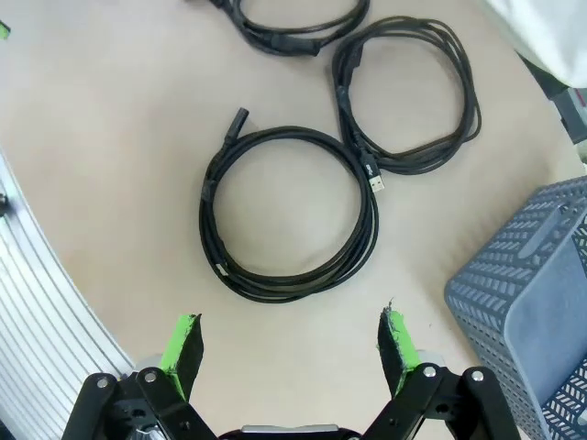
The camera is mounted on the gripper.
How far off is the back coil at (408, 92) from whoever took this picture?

around 0.315 m

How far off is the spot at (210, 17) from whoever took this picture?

around 0.307 m

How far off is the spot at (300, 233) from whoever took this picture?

around 0.313 m

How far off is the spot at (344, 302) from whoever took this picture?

around 0.316 m

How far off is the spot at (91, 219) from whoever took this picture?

around 0.306 m

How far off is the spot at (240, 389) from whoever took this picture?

around 0.315 m

